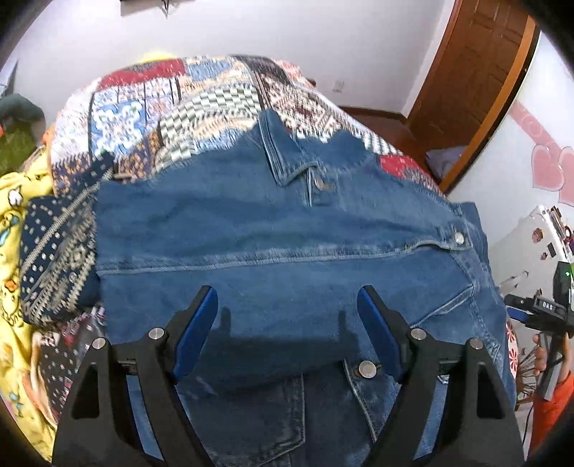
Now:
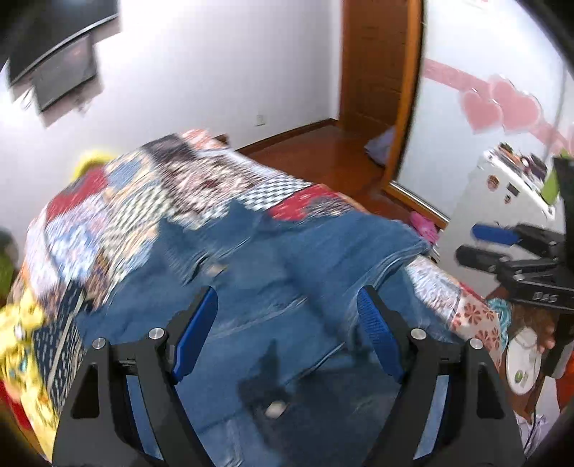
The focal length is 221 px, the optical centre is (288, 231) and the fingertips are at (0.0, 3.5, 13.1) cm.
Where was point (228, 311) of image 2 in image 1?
[328, 233]
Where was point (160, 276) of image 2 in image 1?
[245, 166]
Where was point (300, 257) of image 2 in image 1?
[407, 209]
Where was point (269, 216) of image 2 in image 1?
[378, 160]
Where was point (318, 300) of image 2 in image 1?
[422, 256]
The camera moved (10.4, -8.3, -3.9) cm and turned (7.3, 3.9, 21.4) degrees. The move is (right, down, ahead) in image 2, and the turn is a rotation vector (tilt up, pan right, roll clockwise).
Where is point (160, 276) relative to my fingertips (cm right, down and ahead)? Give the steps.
Match in image 1: (245, 166)
Lens distortion: too large to triangulate
Estimated depth ≈ 27.4 cm
Right of the camera ≈ -18.3 cm
Down from the camera ≈ 6.4 cm
Offset = (right, down, depth) - fingertips = (-18.3, 6.4, 27.4) - (0.0, 3.5, 13.1) = (-18.3, 2.9, 14.3) cm
Between the fingers? no
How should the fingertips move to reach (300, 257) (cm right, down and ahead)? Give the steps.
Match in image 1: (407, 209)
Lens distortion: too large to triangulate
Estimated depth ≈ 30.7 cm
Right of the camera = (x - centre x) · depth / focal length = (300 - 288) · 30.7 / 221 = 1.7 cm
Down from the camera = (y - centre y) · depth / focal length = (257 - 231) · 30.7 / 221 = 3.6 cm
Offset = (right, down, depth) - fingertips = (1.7, 3.6, 30.7) - (0.0, 3.5, 13.1) = (1.7, 0.1, 17.6) cm
Between the fingers? no
